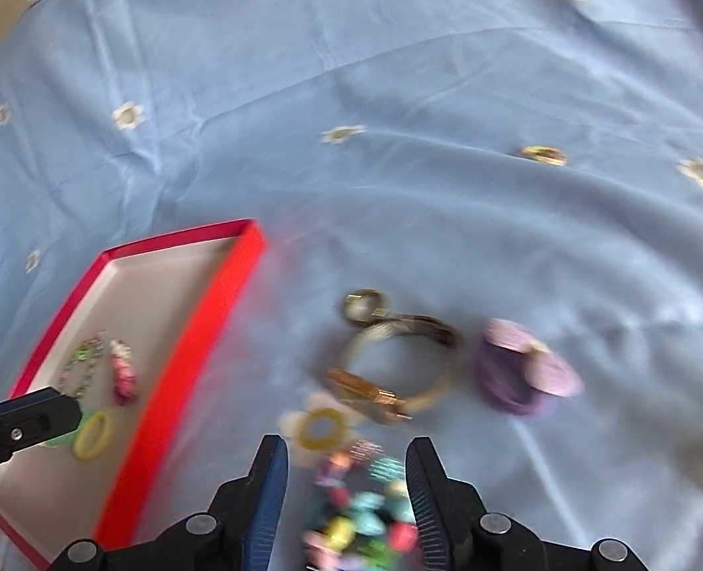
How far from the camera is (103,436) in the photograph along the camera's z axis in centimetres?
22.8

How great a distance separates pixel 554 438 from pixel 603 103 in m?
0.332

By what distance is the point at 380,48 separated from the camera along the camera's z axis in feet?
1.375

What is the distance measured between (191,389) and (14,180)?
2.227ft

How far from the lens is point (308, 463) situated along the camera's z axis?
175 mm

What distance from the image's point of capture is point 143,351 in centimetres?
28.2

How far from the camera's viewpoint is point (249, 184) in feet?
1.278

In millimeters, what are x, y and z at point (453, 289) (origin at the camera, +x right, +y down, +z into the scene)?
(56, 1, 220)

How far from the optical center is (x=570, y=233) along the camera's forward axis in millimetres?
211

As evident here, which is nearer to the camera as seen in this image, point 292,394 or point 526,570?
point 526,570

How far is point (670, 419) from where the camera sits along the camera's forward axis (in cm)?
12.6

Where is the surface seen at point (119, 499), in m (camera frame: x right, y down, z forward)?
(-0.122, 0.108, 0.166)

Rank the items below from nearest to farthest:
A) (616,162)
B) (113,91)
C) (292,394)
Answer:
(292,394), (616,162), (113,91)

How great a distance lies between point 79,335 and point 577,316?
1.355 feet

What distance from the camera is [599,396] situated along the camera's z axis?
5.82 inches

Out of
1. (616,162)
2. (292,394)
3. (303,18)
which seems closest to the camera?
(292,394)

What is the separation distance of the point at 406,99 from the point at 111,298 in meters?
0.361

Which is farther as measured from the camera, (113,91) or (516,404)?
(113,91)

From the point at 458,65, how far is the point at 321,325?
32.9 cm

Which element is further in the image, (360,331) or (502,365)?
(360,331)

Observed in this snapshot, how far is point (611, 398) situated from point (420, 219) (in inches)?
6.40

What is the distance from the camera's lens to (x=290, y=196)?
1.093 ft

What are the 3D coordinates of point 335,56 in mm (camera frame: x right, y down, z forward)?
(-17, -279, 437)
